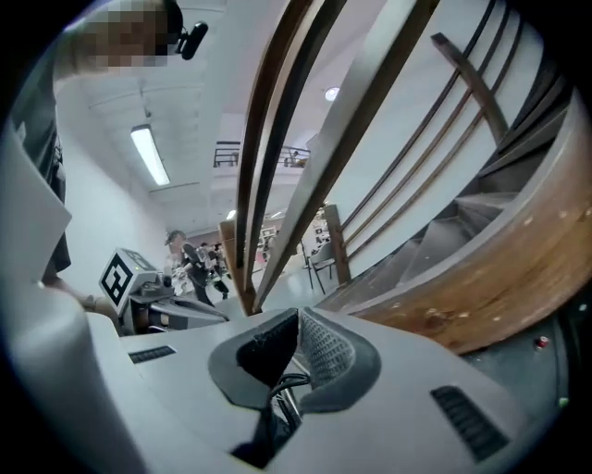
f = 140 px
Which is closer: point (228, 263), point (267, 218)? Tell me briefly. Looks like point (228, 263).
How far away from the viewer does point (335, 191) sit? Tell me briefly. 2.063 meters, roughly.
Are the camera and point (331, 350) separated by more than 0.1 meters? no
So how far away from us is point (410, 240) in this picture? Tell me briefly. Maybe 1.178 meters.
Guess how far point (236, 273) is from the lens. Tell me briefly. About 1.172 meters from the camera.
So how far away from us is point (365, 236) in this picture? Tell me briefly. Looks like 1.780 meters.
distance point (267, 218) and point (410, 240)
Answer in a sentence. They're about 4.268 meters apart.
